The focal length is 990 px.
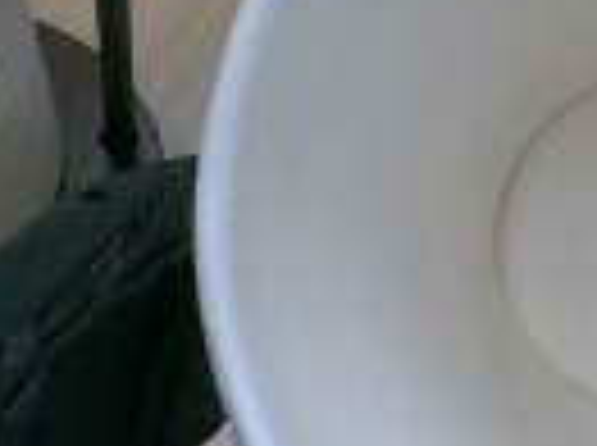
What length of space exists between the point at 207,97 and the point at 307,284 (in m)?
0.20

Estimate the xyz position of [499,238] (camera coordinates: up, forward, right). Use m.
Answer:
(-0.002, 0.109, 0.022)

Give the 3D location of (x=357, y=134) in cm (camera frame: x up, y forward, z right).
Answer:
(0.7, 8.2, 0.5)

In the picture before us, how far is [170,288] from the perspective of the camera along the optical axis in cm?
8.4

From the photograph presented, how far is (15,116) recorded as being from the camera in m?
0.20

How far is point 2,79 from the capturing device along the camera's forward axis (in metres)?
0.20

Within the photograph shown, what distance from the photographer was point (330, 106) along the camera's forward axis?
0.254ft

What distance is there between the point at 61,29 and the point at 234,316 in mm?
229

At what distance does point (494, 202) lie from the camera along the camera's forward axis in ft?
0.35

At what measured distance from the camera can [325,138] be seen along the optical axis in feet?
0.26

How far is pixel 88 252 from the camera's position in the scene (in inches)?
3.13

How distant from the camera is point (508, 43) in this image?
90 millimetres

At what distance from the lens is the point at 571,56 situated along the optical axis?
96 millimetres

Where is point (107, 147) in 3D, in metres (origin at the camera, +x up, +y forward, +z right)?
(0.018, 0.246, -0.042)
